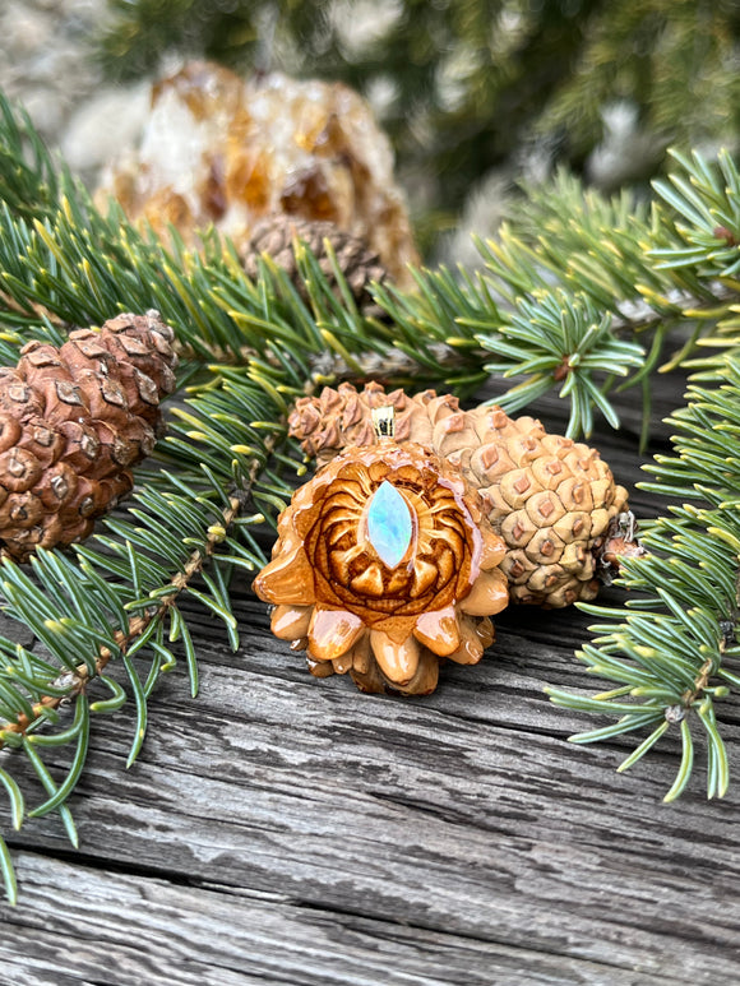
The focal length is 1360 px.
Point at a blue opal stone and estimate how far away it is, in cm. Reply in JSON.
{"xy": [389, 524], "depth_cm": 17.8}
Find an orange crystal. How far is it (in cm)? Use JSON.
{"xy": [263, 161], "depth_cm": 29.4}
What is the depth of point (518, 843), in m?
0.17
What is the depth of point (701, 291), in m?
0.22
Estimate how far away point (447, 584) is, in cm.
17.9
